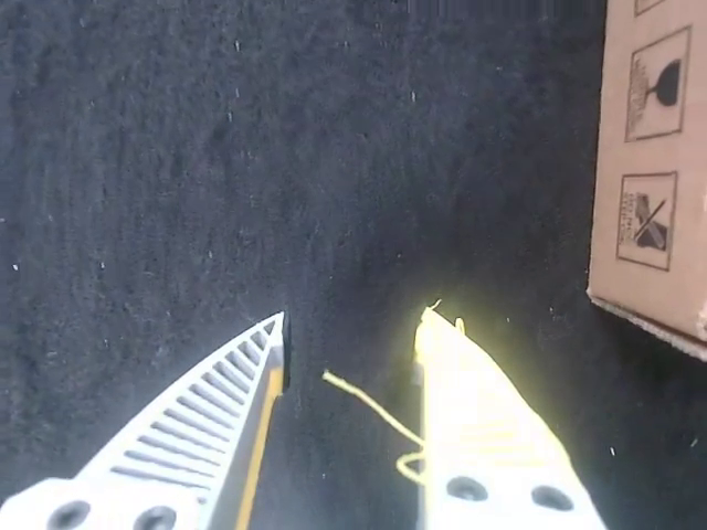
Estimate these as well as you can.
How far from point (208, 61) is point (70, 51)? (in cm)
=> approximately 4.0 cm
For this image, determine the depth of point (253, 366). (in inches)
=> approximately 4.2 in
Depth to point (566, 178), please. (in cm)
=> approximately 15.1 cm
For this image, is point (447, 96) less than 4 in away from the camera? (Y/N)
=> N
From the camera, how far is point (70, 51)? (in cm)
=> approximately 14.5 cm
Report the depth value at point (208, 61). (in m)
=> approximately 0.146 m
